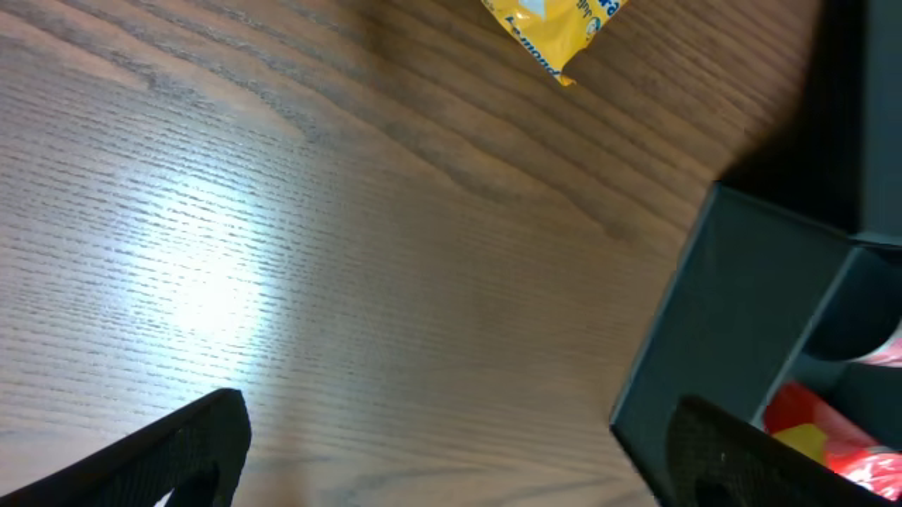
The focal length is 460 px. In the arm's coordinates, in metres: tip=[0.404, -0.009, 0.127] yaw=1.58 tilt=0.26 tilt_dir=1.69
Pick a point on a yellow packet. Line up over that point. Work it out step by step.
Yellow packet: at (555, 26)
Where the gripper would land: (378, 208)
Error right in the picture ≈ 0.070 m
Error up in the picture ≈ 0.077 m
Picture right, in the arm's axes = (cos(yaw), sin(yaw)) = (cos(1.58), sin(1.58)) = (-0.009, 1.000)
Picture up, in the arm's axes = (-sin(yaw), cos(yaw)) = (-1.000, -0.009)
Move = error right × picture right + error up × picture up = 0.070 × (-0.009, 1.000) + 0.077 × (-1.000, -0.009) = (-0.078, 0.069) m
Goal = tip + move = (0.404, -0.009) + (-0.078, 0.069) = (0.326, 0.060) m
Distance to move = √((-0.078)² + 0.069²) = 0.104 m
Lined up before moving (within 0.02 m)? 0.104 ≥ 0.02, so no
